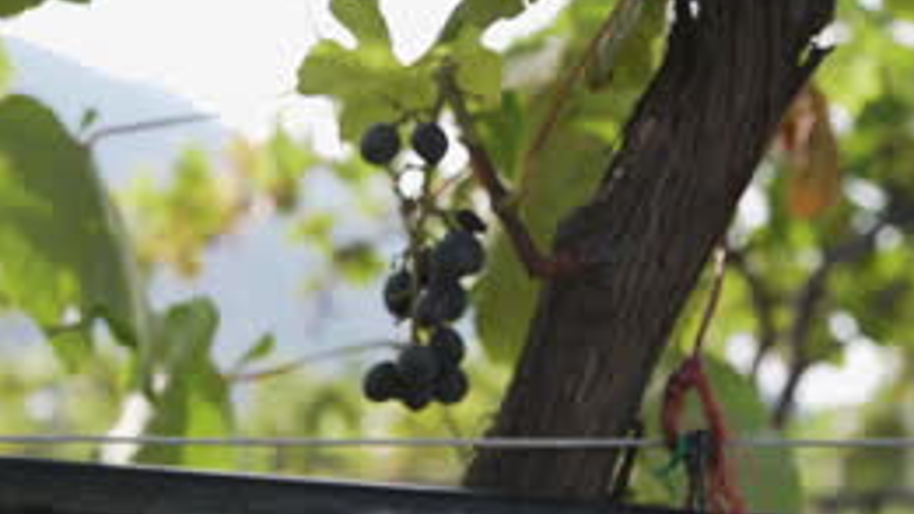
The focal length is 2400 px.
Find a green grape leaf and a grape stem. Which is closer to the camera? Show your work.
Green grape leaf: pixel (47, 225), depth ≈ 118.3 cm
Grape stem: pixel (495, 183), depth ≈ 99.0 cm
Compare the depths: 99.0 < 118.3
Answer: grape stem
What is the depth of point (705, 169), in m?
0.938
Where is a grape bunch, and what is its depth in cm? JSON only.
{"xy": [425, 277], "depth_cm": 100.4}
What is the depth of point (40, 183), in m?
1.188
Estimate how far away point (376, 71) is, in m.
0.998
